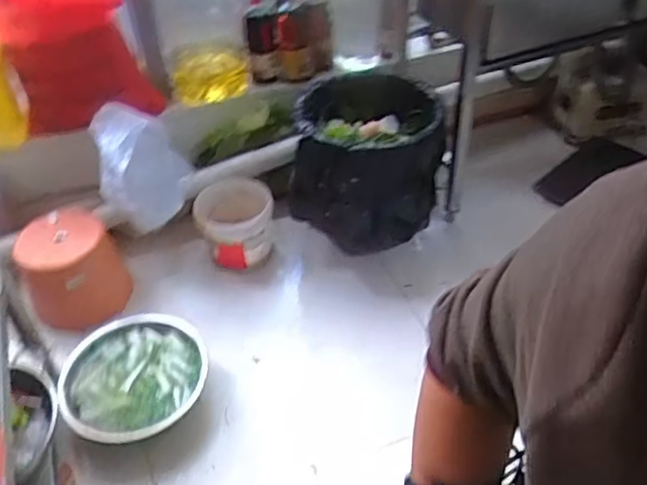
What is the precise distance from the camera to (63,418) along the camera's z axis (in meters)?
1.491

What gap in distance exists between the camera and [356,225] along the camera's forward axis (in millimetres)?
1853

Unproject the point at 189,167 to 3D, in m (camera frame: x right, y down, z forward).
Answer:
(-0.443, -0.248, 2.111)

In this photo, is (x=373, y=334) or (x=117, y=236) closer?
(x=373, y=334)

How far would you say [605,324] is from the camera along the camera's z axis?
0.756ft

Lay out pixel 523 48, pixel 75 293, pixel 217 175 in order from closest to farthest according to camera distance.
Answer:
pixel 523 48
pixel 75 293
pixel 217 175

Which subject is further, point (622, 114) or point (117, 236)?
point (622, 114)

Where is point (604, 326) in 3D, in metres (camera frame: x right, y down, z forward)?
(0.103, 0.031, 0.231)

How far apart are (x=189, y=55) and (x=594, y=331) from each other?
86.66 inches

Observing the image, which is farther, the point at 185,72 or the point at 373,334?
the point at 185,72

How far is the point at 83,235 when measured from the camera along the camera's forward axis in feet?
6.417

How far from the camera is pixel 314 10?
200.0cm

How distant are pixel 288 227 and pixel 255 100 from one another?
45.2 centimetres

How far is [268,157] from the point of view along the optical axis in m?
2.132

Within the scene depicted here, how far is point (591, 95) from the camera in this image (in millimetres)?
2339

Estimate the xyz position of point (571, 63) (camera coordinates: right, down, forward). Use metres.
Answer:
(0.889, -0.643, 2.253)

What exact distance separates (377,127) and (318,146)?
0.965 feet

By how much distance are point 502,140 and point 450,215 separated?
56.2 cm

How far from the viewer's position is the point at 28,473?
1295mm

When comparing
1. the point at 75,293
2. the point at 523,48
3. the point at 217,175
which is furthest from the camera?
the point at 217,175

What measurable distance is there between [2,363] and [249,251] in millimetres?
769

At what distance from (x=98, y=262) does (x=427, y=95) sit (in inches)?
45.71

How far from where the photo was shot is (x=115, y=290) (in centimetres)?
200.4
